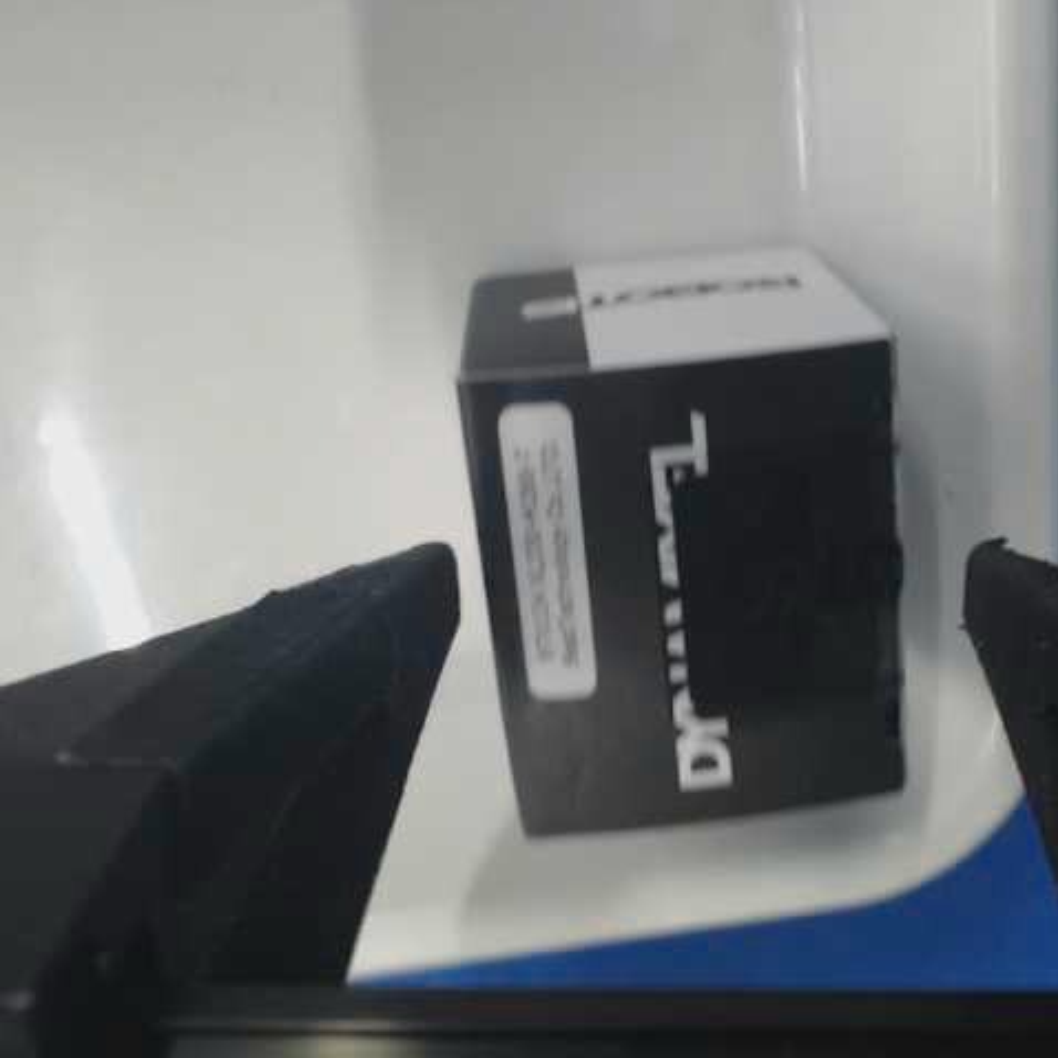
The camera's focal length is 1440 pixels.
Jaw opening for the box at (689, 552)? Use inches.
1.7
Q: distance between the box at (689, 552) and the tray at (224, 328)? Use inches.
3.5
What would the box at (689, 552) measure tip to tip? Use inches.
2.7
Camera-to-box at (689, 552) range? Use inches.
5.8
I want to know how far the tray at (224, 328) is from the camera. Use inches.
7.8
